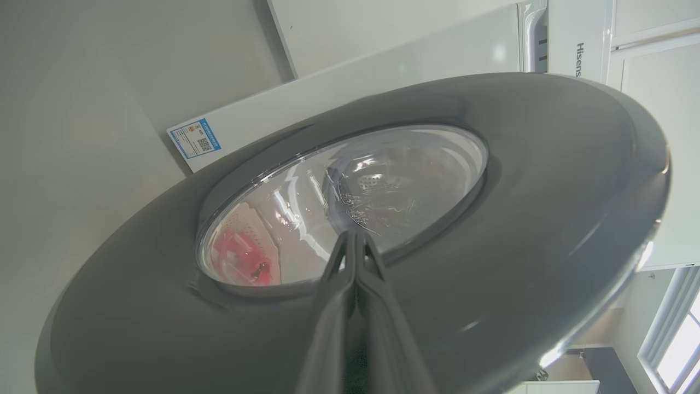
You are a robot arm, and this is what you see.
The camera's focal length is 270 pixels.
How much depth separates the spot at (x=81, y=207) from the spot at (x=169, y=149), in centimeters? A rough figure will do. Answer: approximately 17 cm
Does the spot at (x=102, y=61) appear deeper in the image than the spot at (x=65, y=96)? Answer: yes
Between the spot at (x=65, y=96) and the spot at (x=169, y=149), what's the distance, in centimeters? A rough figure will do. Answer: approximately 19 cm
